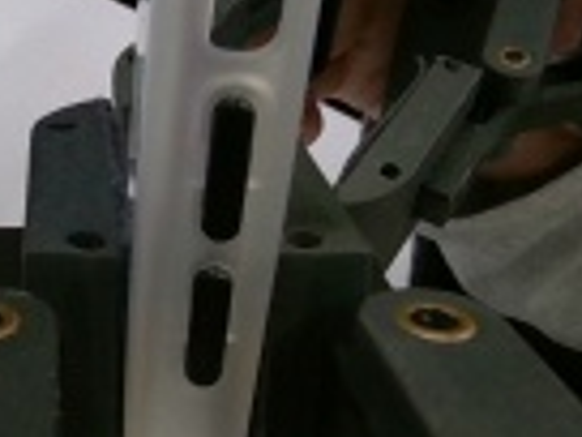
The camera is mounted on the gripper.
> Tell me how far it is between point x=524, y=40 and point x=224, y=267. Use cm. Roughly is fine. Number only.
12
> Point x=524, y=40 — depth, in cm? Roughly is fine. Number only.
18
> What is the direct line distance between point x=194, y=70 and point x=545, y=233, in cm? Roughly is fine. Number only.
26
